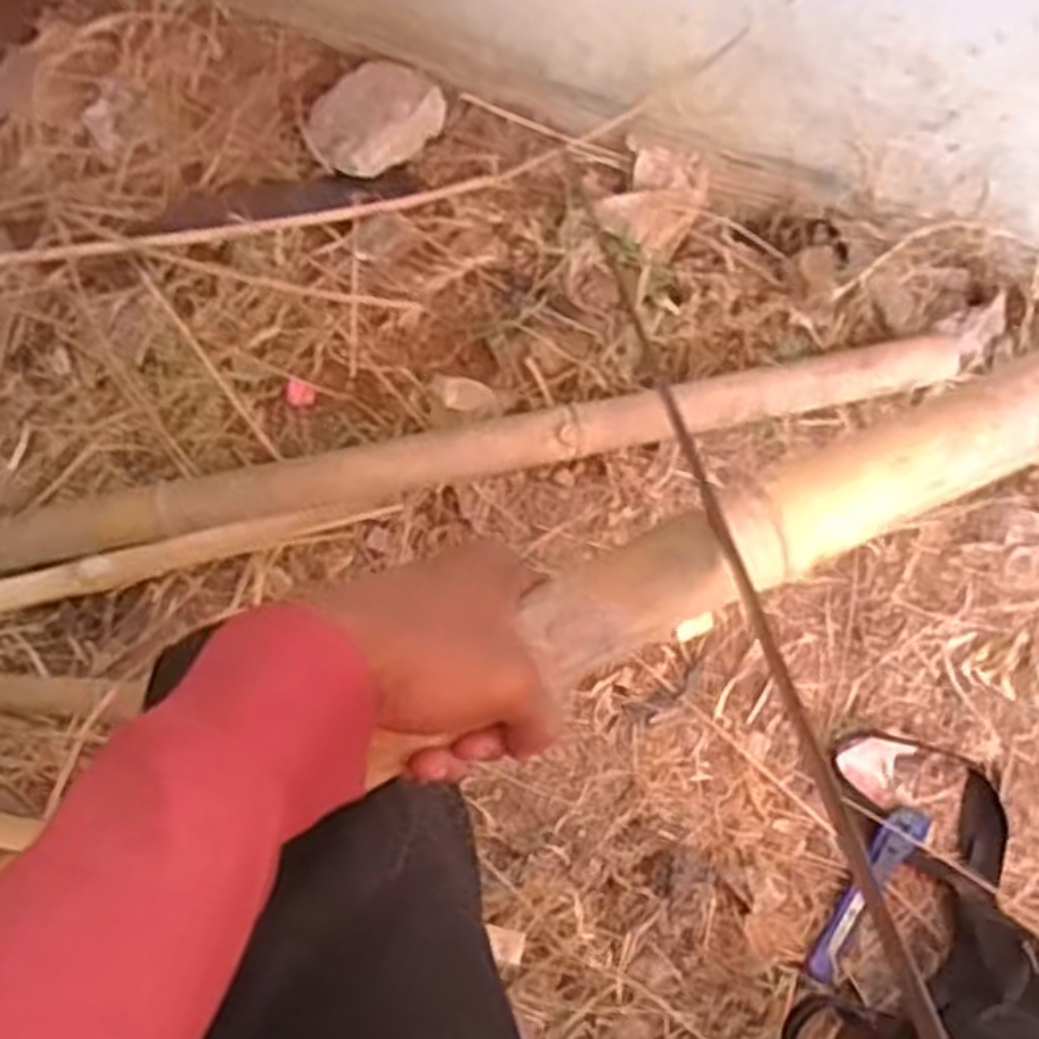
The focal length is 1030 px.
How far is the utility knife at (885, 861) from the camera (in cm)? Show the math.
Edge pixels: (916, 808), (808, 979)
Actual size parallel to the image plane ≈ 14.6 cm
Apparent size = sqrt((916 - 808)^2 + (979 - 808)^2) = 202 px
Depth = focal length * actual size / apparent size = 1030 * 14.6 / 202 = 74.4 cm
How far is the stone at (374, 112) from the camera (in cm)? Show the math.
Edge pixels: (325, 167), (424, 73)
Actual size parallel to the image plane ≈ 11.5 cm
Apparent size = sqrt((424 - 325)^2 + (167 - 73)^2) = 137 px
Depth = focal length * actual size / apparent size = 1030 * 11.5 / 137 = 86.5 cm
